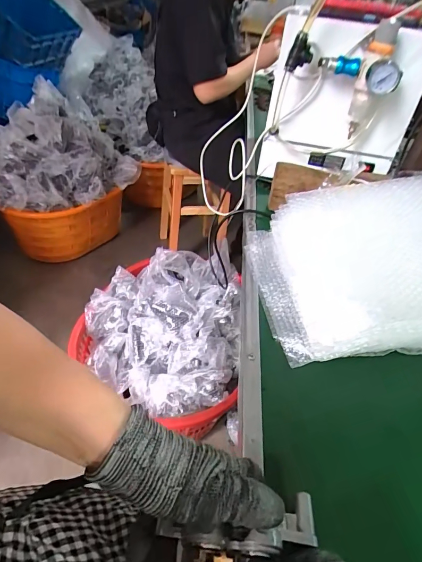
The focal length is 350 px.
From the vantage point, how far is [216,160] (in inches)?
47.02

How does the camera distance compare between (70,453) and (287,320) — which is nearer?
(70,453)

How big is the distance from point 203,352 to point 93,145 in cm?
99.0

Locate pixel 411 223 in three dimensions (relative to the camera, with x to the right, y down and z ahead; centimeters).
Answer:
(23.9, -6.9, 42.1)

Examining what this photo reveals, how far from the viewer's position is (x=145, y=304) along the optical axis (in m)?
0.984

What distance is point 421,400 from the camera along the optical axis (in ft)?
1.236

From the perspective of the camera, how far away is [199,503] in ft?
0.668

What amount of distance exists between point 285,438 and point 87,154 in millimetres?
1357

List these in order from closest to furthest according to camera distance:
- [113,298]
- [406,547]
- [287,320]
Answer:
1. [406,547]
2. [287,320]
3. [113,298]

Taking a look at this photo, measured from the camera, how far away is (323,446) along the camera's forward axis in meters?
0.336

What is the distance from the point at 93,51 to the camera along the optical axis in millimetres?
2088

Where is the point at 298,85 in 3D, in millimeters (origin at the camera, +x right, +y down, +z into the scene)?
(139, -309, 560)

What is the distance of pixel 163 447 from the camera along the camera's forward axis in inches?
8.44

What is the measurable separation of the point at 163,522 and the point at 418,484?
0.229 m

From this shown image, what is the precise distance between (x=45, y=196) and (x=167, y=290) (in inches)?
26.30

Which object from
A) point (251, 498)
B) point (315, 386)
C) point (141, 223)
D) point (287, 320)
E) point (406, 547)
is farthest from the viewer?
point (141, 223)

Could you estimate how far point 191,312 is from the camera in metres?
0.967

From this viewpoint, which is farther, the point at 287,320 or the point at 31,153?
the point at 31,153

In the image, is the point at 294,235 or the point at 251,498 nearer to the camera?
the point at 251,498

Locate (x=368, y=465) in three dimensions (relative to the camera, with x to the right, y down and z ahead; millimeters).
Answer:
(145, 170, 326)

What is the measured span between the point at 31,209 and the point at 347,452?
1.324 meters

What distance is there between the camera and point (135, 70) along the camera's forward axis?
210.8 cm

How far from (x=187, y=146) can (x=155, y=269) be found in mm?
449
